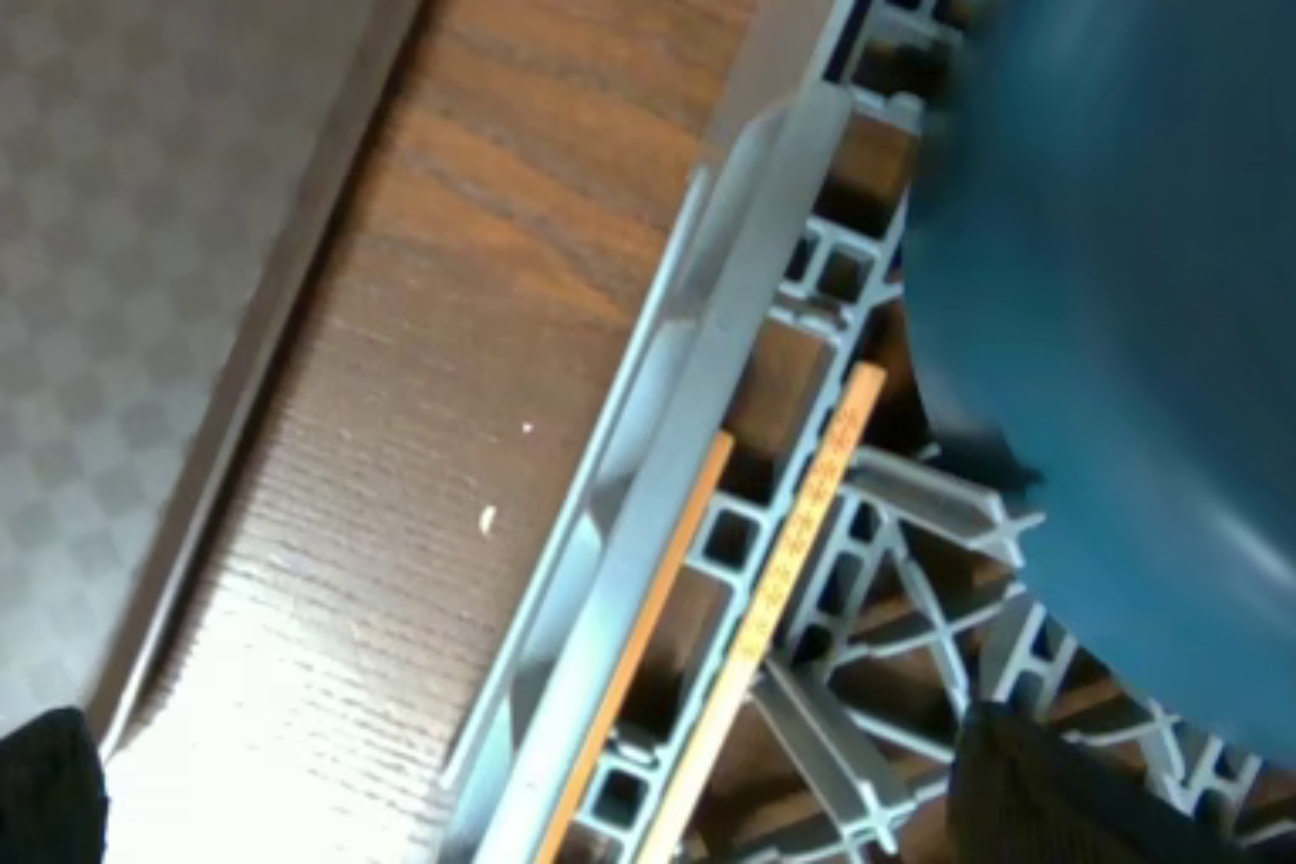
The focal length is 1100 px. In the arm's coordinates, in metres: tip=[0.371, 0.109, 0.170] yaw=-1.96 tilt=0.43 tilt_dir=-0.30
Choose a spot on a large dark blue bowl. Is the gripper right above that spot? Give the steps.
Large dark blue bowl: pixel (1250, 248)
Spot straight below the gripper: (533, 553)
Gap right in the image ≈ 0.111 m
Gap up in the image ≈ 0.059 m
Image right, in the arm's axes = (cos(yaw), sin(yaw)) = (cos(-1.96), sin(-1.96)) = (-0.379, -0.925)
Image up, in the arm's axes = (-sin(yaw), cos(yaw)) = (0.925, -0.379)
Move = gap right × image right + gap up × image up = 0.111 × (-0.379, -0.925) + 0.059 × (0.925, -0.379) = (0.013, -0.125) m
Goal = tip + move = (0.371, 0.109) + (0.013, -0.125) = (0.384, -0.016) m
Length of the move = √(0.013² + (-0.125)²) = 0.126 m
Lined up (within 0.02 m)? 0.126 ≥ 0.02, so no
